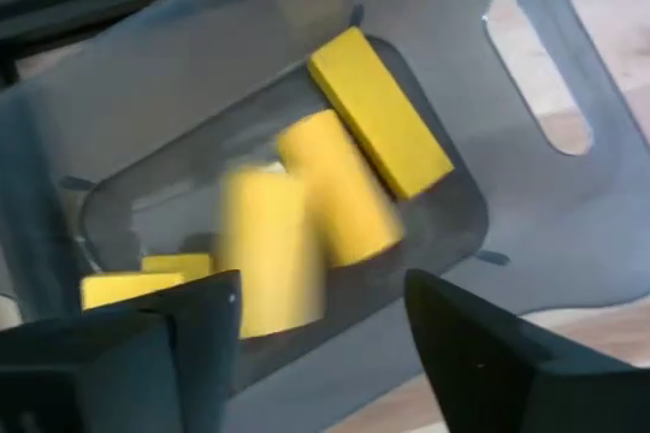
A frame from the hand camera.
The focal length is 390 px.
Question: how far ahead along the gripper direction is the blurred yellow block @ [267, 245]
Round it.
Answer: about 4 cm

